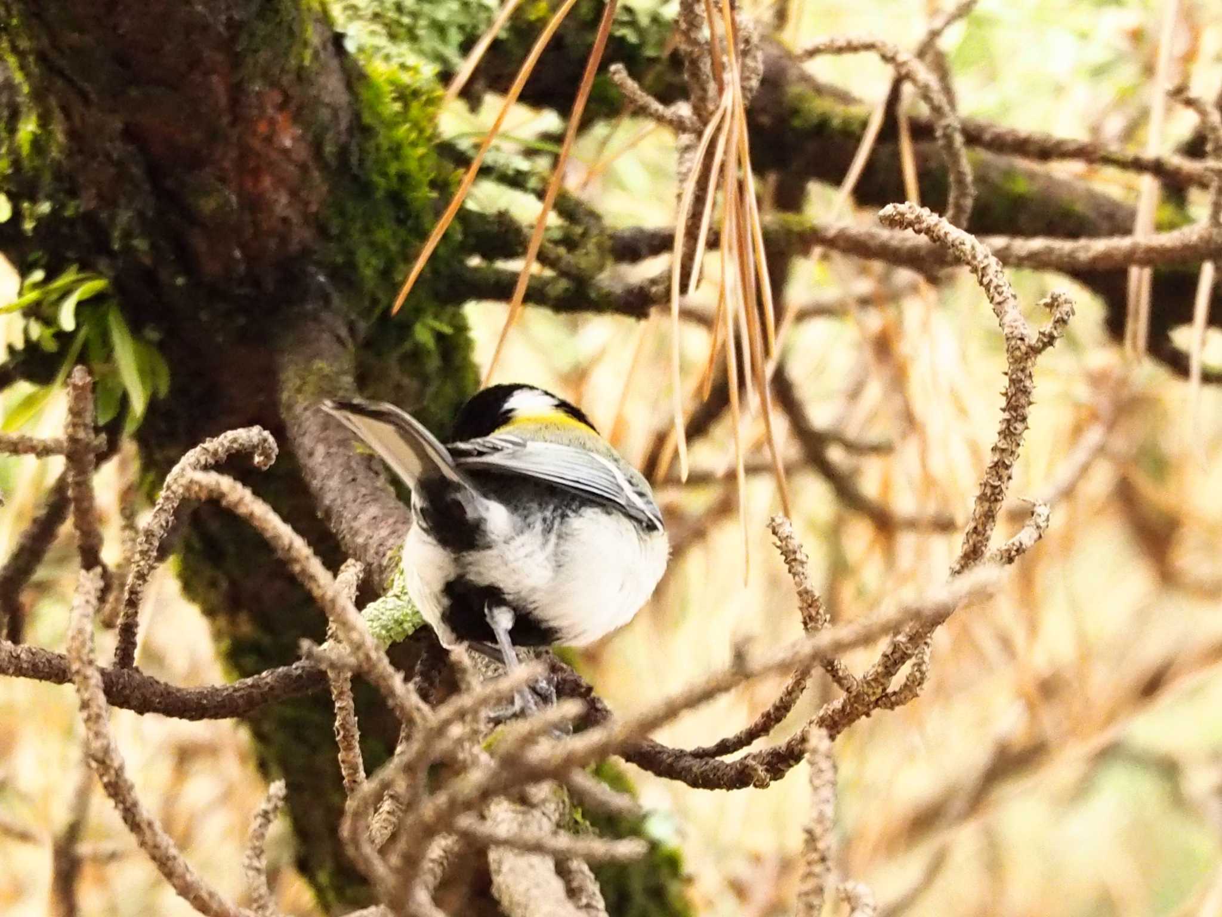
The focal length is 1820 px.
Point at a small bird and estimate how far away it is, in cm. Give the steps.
Pixel: (518, 521)
Opposite edges: (327, 401), (638, 609)
Size in pixels = √((638 - 327)² + (609 - 401)²) = 374 px
Actual size ≈ 9.5 cm
Depth = focal length · actual size / size in pixels = 1820 · 9.5 / 374 = 46.2 cm
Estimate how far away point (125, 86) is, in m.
0.437
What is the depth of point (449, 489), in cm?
43.8
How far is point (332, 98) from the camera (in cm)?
47.9
